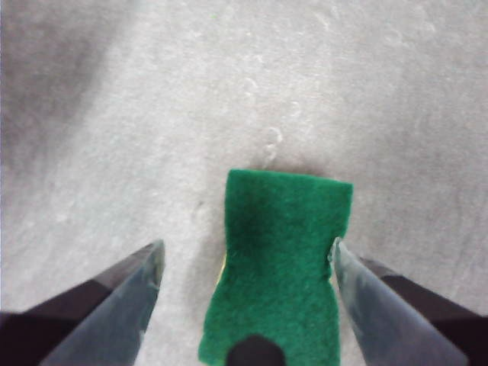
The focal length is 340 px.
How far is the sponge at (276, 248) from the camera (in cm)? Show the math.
Physical size ≈ 7.2 cm
Endpoints: (270, 339), (282, 173)
Size in pixels = sqrt((282 - 270)^2 + (339 - 173)^2) = 166 px
Depth = focal length * physical size / size in pixels = 340 * 7.2 / 166 = 14.7 cm
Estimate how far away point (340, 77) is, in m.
0.232
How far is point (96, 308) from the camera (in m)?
0.082
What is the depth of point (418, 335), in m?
0.081
